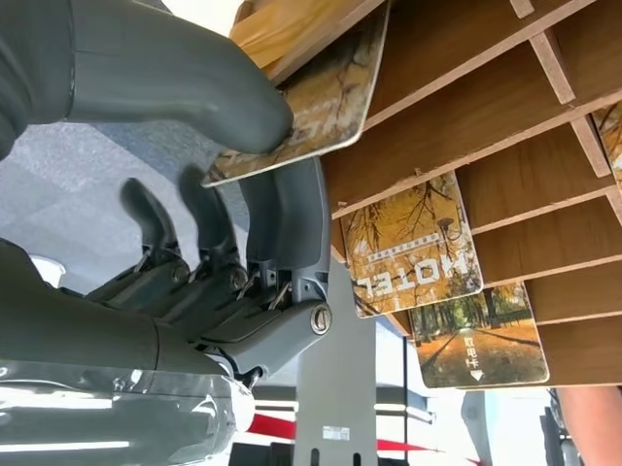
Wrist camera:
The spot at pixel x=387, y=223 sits 181 millimetres from the camera.
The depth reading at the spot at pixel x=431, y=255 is 168 millimetres.
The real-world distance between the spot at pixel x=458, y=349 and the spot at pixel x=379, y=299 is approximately 63 millimetres.
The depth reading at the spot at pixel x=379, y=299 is 181 millimetres.
